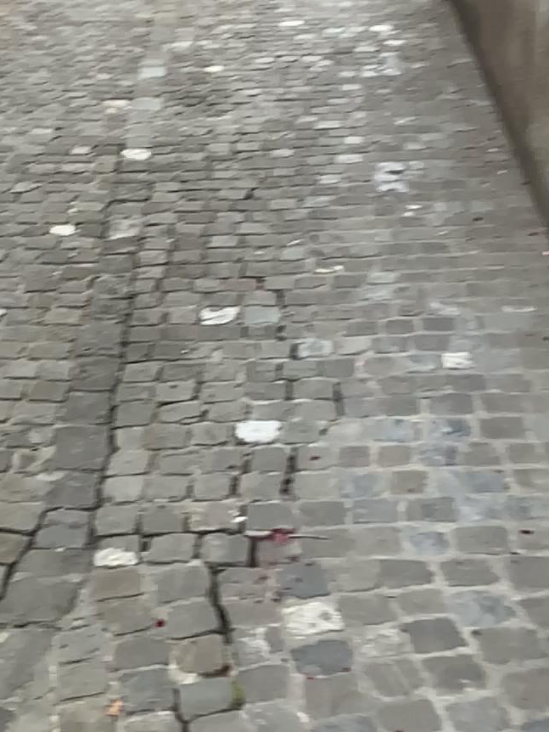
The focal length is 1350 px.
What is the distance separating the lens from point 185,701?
2.30 meters

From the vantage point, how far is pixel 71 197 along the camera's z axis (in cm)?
452

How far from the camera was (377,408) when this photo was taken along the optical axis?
3152mm

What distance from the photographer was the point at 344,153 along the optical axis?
485 centimetres

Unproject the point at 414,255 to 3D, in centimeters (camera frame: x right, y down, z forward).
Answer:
(41, -32, 396)

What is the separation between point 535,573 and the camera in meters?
2.55

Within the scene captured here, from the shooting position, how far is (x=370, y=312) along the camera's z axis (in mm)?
3612

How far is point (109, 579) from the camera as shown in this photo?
8.60 ft

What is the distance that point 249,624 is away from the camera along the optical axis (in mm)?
2469

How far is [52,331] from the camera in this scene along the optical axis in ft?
11.8

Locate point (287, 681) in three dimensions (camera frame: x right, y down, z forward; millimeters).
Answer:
(19, 519, 2324)
